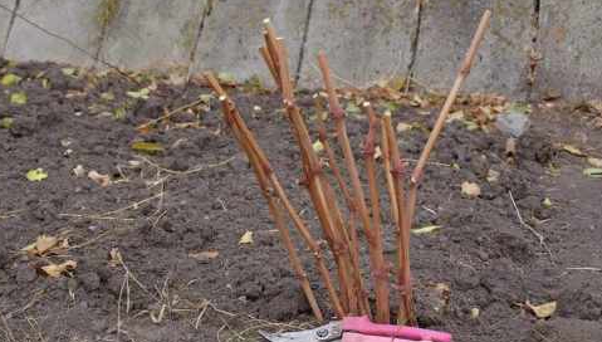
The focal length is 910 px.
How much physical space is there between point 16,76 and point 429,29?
2123 millimetres

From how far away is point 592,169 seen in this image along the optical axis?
3.75 metres

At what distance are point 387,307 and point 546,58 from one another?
2.68 m

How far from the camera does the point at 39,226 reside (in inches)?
119

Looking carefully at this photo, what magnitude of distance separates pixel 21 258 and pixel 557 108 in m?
2.77

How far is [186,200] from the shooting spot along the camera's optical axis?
3.20 metres

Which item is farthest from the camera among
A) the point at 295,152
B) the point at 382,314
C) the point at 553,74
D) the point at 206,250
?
the point at 553,74

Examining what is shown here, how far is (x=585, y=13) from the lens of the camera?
459 cm

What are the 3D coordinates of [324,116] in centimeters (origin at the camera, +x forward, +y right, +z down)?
(411, 11, -25)

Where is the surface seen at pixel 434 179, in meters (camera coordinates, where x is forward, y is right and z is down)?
(3.43, 0.51, 0.03)

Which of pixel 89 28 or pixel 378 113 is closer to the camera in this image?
pixel 378 113

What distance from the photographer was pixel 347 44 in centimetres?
479

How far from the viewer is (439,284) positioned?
2.56 meters

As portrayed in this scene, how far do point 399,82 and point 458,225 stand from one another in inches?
69.5

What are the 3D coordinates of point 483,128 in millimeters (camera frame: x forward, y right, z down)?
(4022, 812, -188)

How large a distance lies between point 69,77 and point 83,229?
1.79 metres

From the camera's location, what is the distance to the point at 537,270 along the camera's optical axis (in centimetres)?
279

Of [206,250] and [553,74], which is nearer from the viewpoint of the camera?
[206,250]

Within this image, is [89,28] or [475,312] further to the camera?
[89,28]

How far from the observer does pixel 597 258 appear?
2.92 m

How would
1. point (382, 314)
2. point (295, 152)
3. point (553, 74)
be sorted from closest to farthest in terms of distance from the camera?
point (382, 314) < point (295, 152) < point (553, 74)

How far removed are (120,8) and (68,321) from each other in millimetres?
2960

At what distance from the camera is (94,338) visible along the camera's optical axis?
2.40 m
